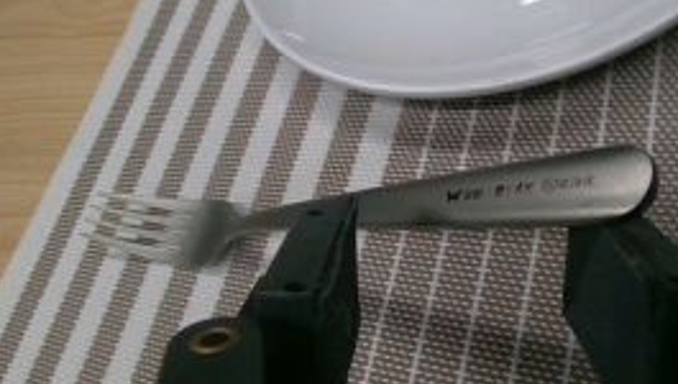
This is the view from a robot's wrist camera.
Depth estimate for the steel fork at <390, 206>, please. [cm] Number only. If something is missing from the image, reply "missing".
11.4
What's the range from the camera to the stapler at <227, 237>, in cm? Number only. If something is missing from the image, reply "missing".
missing
Could you tell me how far apart the spot at <262, 60> and the spot at <292, 96> really are, in cm? Number only.
2.6
